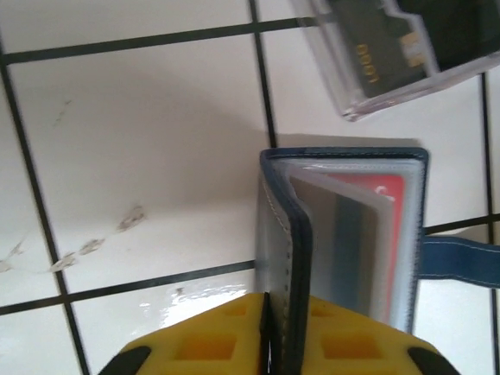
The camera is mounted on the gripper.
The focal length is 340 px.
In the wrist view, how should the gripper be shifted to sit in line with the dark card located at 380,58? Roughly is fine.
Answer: 4 cm right; 6 cm up
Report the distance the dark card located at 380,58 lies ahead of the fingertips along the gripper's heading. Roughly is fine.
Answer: about 7 cm
